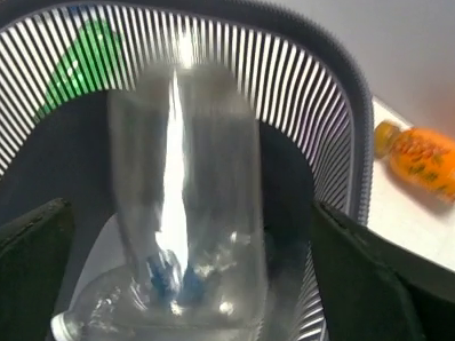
Going by the photo, to move the squat orange bottle seen at (429, 159) to where the green bottle seen at (86, 68) is, would you go right or left? Answer in JSON.
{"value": "left"}
Would the fingertips overshoot the level of the green bottle seen at (86, 68) were the gripper moved 30 centimetres forward along its axis? Answer in JSON.
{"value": true}
With the squat orange bottle seen at (429, 159) as the reference, is the green bottle seen at (86, 68) down or up on screen? Answer in JSON.
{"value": "up"}
